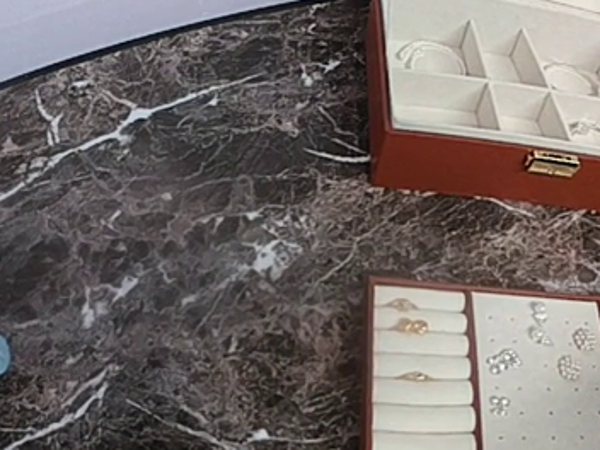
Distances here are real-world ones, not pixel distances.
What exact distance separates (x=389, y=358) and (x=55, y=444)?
0.194m

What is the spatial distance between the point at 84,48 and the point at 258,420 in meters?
0.366

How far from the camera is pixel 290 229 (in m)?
0.381

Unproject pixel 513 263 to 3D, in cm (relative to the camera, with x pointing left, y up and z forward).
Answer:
(-14.4, -2.4, 37.7)

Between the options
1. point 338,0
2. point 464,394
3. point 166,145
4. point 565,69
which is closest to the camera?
point 464,394

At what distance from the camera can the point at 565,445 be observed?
283 mm

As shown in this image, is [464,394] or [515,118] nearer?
[464,394]

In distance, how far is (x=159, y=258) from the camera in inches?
14.33

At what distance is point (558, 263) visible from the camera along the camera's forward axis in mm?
379

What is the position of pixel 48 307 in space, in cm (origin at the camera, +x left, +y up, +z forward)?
(15.7, -4.9, 34.0)

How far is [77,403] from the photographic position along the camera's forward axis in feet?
1.008

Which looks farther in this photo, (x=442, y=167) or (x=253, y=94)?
(x=253, y=94)

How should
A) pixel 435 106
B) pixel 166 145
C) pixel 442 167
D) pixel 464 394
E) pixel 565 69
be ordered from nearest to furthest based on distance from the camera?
pixel 464 394 → pixel 442 167 → pixel 166 145 → pixel 435 106 → pixel 565 69

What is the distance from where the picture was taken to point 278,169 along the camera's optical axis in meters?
0.409

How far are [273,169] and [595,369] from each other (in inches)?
9.84

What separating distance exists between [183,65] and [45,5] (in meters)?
0.132

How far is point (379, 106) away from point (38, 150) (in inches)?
9.90

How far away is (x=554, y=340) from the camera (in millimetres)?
320

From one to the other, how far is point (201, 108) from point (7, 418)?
0.263m

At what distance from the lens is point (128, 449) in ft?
0.967

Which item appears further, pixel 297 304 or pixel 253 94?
pixel 253 94

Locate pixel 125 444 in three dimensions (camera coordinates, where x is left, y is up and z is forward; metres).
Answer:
(0.097, -0.119, 0.296)

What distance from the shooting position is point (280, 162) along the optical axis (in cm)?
41.3
